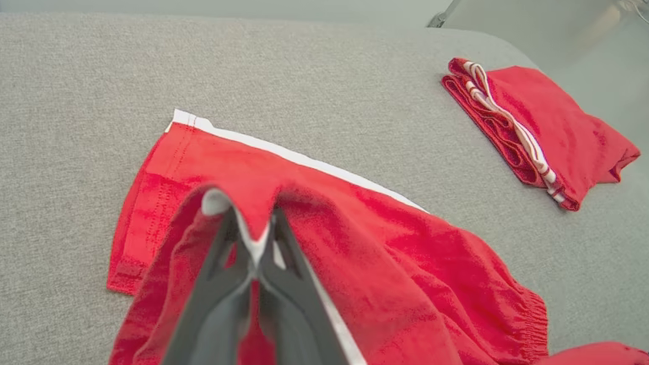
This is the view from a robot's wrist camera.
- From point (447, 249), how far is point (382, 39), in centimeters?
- 29.6 centimeters
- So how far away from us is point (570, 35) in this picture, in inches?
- 85.1 inches
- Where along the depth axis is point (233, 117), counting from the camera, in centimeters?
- 31.8 centimeters
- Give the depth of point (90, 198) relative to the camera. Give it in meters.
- 0.228 meters
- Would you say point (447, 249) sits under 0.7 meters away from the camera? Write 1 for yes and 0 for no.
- 1
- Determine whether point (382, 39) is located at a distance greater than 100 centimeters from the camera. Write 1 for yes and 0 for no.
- 0
